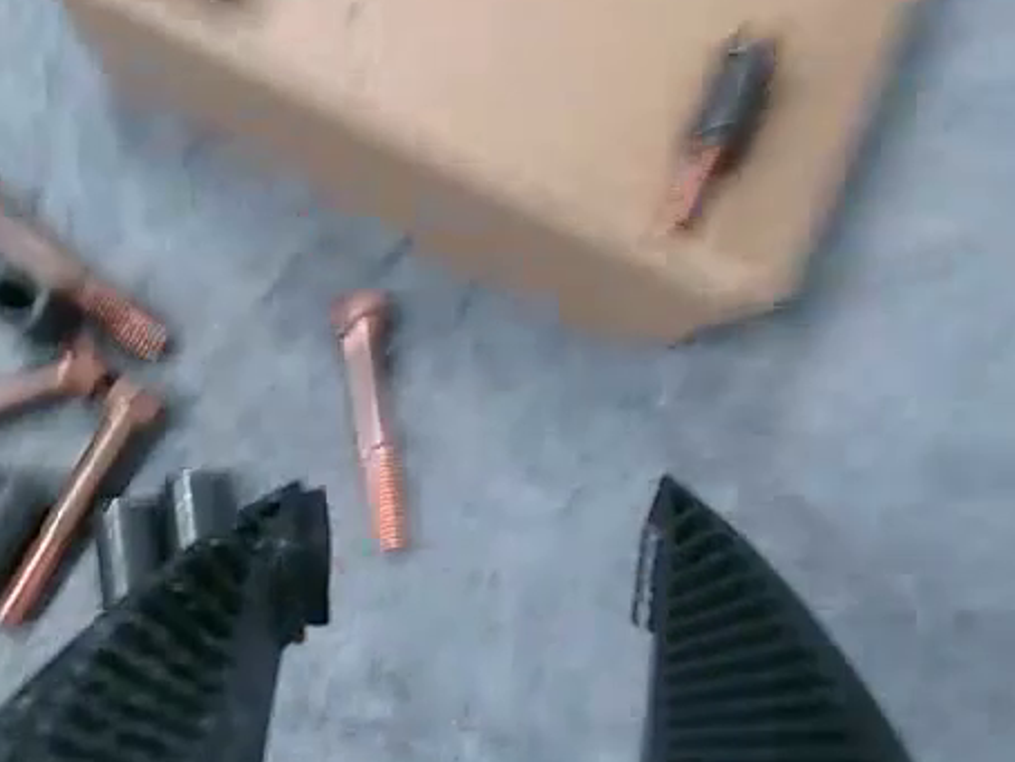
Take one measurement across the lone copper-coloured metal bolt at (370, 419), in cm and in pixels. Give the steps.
Actual size ≈ 7.1 cm
Opposite edges: (360, 291), (382, 549)
Size in pixels = √((382 − 360)² + (549 − 291)²) = 259 px
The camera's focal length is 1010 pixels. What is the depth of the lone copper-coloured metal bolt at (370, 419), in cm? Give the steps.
Distance from the camera = focal length × actual size ÷ size in pixels = 1010 × 7.1 ÷ 259 = 27.7 cm
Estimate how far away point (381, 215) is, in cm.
29.0
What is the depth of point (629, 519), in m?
0.29
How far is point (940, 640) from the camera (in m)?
0.29
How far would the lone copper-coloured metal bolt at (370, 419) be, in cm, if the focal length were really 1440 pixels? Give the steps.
Distance from the camera = focal length × actual size ÷ size in pixels = 1440 × 7.1 ÷ 259 = 39.5 cm
